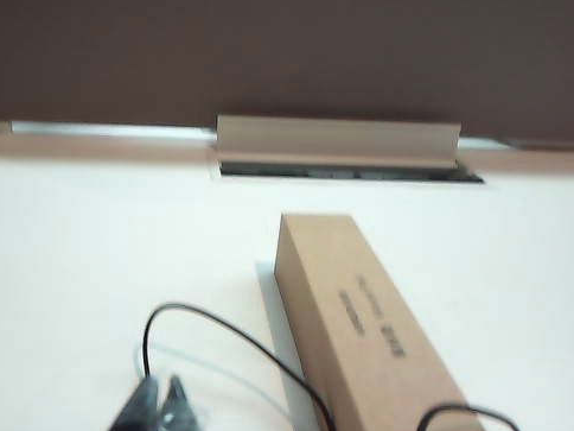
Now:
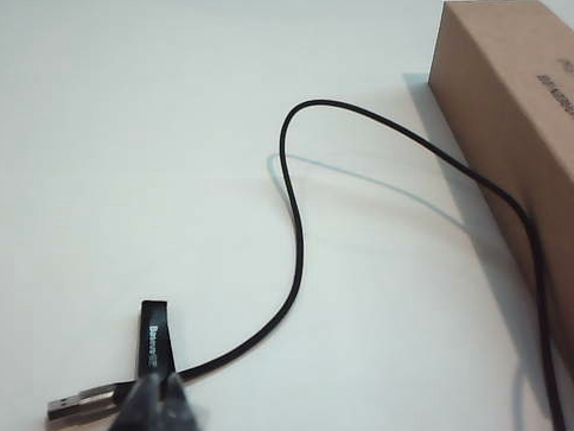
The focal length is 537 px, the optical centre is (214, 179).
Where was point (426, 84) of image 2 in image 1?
[272, 274]
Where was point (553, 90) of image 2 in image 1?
[348, 308]
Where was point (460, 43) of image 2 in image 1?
[291, 251]
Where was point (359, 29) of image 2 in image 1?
[224, 215]
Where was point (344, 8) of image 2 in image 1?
[212, 194]
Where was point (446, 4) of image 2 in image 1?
[283, 215]
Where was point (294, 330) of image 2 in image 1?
out of view
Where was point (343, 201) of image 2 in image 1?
[195, 393]
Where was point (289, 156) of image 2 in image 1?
[152, 346]
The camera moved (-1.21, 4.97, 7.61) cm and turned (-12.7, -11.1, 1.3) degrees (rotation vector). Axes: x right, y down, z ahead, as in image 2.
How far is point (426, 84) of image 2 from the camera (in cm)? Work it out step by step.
Same point in image 1: (272, 274)
Lens distortion: small
With the camera's turn undone = (272, 274) rotated by (12.7, 11.1, -1.3) degrees = (381, 152)
Parallax in y = 152 - 84 = 68 px
Pixels from centre = 152 - 179 = -27 px
Depth = (focal length * move down - pixels from centre * move ahead) / parallax = (537 * 4.97 - (-27) * 7.61) / 68 = (2668.89 - (-205.47)) / 68 = 2874.36 / 68 = 42.3 cm
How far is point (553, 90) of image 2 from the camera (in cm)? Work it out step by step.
Same point in image 1: (348, 308)
Lens distortion: small
With the camera's turn undone = (348, 308) rotated by (12.7, 11.1, -1.3) degrees = (462, 186)
Parallax in y = 186 - 90 = 96 px
Pixels from centre = 186 - 179 = 7 px
Depth = (focal length * move down - pixels from centre * move ahead) / parallax = (537 * 4.97 - 7 * 7.61) / 96 = (2668.89 - 53.27) / 96 = 2615.62 / 96 = 27.2 cm
